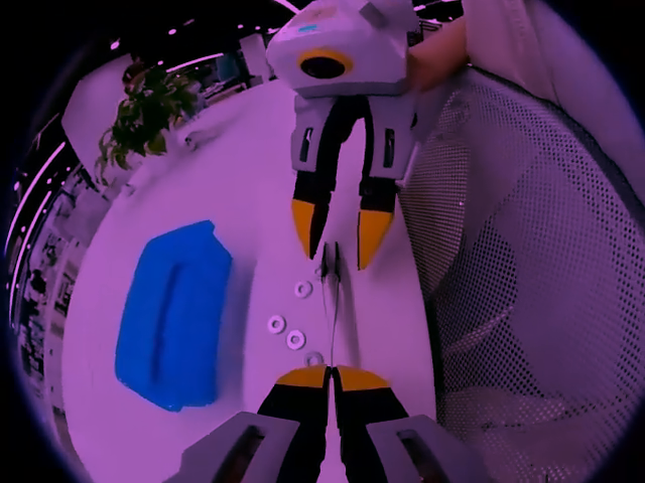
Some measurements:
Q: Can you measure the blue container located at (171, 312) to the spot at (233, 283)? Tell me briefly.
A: roughly 92 millimetres
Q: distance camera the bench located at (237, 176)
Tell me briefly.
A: Somewhere near 304 millimetres.
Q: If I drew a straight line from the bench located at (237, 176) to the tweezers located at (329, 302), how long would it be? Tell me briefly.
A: I'd say 270 millimetres.
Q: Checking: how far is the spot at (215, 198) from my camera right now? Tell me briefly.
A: Its depth is about 284 millimetres.
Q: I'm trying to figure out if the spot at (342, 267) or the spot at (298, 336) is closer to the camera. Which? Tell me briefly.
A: The spot at (298, 336) is nearer the lens.
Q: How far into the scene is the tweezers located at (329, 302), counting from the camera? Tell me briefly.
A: The camera is 169 millimetres from the tweezers located at (329, 302).
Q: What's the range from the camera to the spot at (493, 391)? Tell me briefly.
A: It's about 98 millimetres away.
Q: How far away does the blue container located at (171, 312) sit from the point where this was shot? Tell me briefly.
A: Roughly 185 millimetres from the viewpoint.
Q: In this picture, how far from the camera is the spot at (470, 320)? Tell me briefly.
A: It's about 149 millimetres away.
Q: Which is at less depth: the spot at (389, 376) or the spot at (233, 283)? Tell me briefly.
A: the spot at (389, 376)
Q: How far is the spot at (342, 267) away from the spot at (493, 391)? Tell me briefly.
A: 162 millimetres
